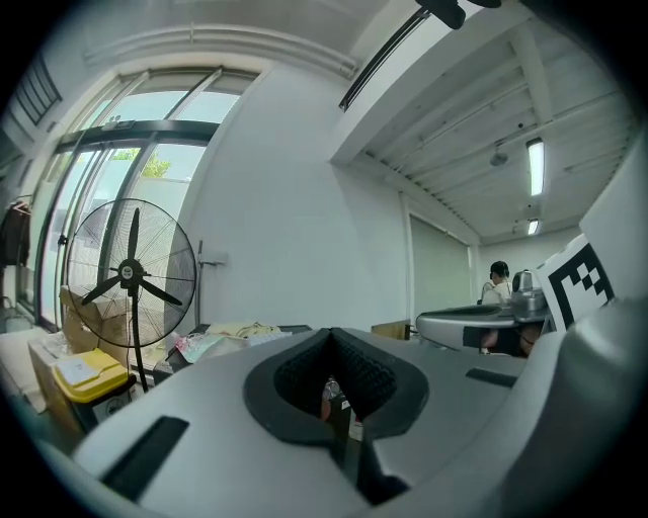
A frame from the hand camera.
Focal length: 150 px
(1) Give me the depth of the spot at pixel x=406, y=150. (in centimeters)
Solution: 148.0 cm.
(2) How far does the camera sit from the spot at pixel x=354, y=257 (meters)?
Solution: 1.436 m.
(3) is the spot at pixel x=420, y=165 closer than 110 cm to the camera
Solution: Nope.
